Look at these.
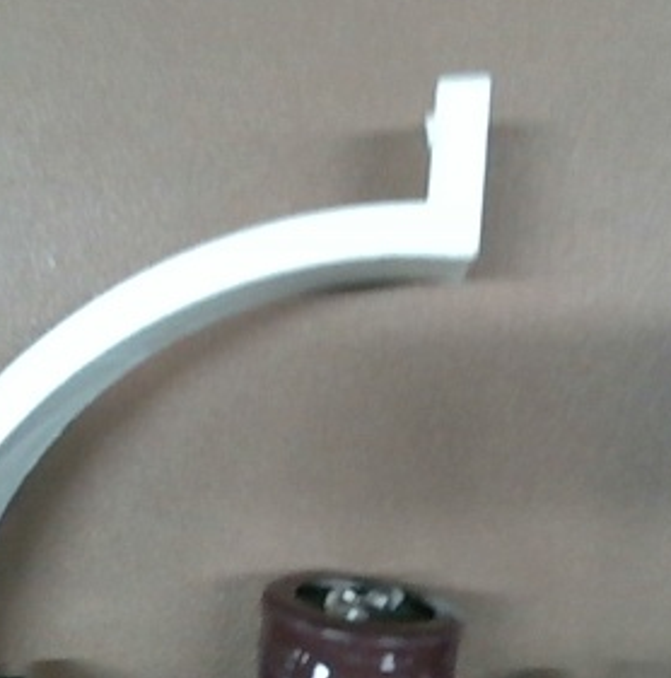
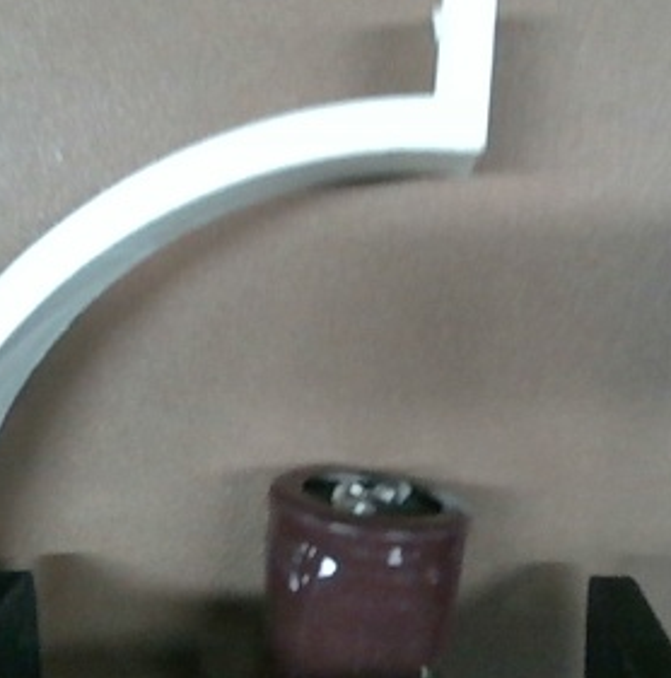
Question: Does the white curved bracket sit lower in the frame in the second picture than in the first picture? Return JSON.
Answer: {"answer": "no"}

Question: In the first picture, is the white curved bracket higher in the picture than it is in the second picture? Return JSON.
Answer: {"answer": "no"}

